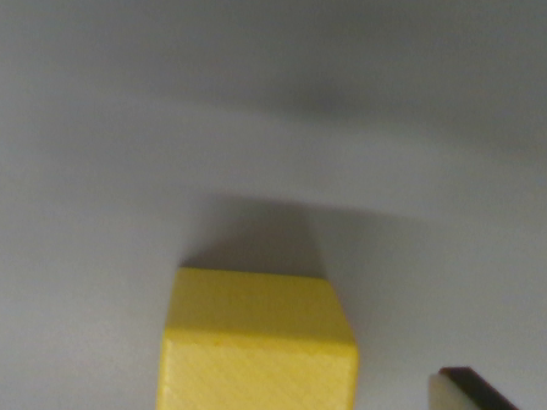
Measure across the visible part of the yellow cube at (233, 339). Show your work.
Real span ≈ 4.2 cm
Opposite edges: (163, 339), (353, 339)
Apparent span = 353 − 163 = 190 px
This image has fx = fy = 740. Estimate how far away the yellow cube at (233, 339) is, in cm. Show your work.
Distance = focal length × real span / apparent span = 740 × 4.2 / 190 = 16.4 cm
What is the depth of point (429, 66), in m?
0.20
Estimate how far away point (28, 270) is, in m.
0.21
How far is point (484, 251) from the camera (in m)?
0.20
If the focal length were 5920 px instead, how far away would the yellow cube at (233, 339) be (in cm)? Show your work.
Distance = focal length × real span / apparent span = 5920 × 4.2 / 190 = 130.9 cm
